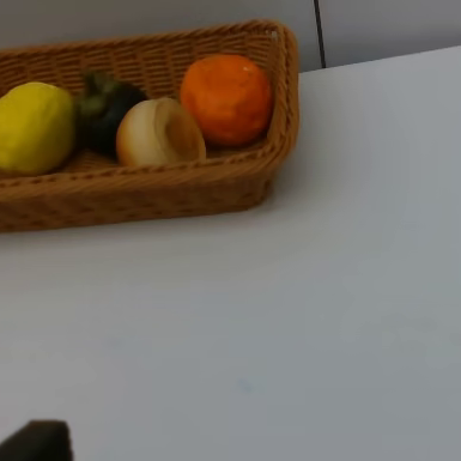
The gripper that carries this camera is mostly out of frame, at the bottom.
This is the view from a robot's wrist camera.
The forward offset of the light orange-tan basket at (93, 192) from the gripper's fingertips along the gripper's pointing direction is 383 millimetres.
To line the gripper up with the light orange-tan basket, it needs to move 136 millimetres left.
